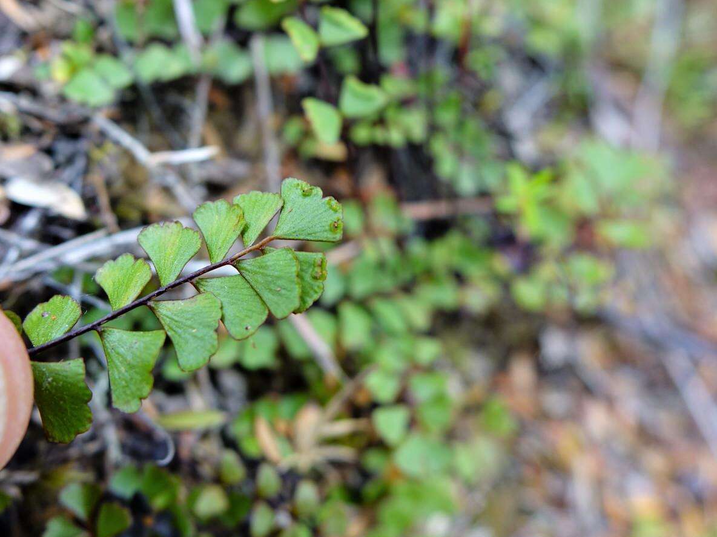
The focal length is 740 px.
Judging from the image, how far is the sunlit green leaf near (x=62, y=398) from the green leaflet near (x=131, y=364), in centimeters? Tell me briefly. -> They're about 0.5 centimetres apart.
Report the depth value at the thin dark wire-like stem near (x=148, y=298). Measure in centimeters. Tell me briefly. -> 5.3 centimetres or so.
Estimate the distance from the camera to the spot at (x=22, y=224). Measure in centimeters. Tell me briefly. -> Roughly 7.9 centimetres from the viewpoint.
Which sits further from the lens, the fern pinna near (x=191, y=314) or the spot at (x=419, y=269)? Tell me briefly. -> I'd go with the spot at (x=419, y=269).
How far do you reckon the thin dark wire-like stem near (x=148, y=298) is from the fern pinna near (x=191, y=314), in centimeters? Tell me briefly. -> About 0.3 centimetres, straight-line.
